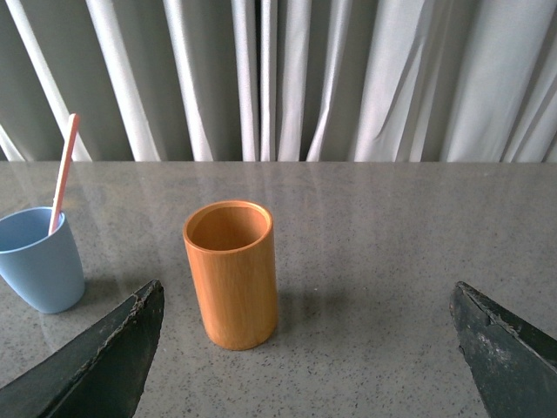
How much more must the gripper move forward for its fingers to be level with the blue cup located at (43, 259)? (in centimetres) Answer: Roughly 19.7 centimetres.
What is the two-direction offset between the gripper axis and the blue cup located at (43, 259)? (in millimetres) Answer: You'd move 244 millimetres to the left and 142 millimetres down.
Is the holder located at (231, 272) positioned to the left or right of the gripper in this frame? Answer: I'm going with left.
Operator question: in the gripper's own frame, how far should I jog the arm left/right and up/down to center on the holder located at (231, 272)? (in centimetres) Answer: To line the gripper up with the holder located at (231, 272) in its own frame, it should move 4.7 centimetres to the left and 11.8 centimetres down.
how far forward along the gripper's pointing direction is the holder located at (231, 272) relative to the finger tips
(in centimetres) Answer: 14.9 centimetres in the pointing direction.
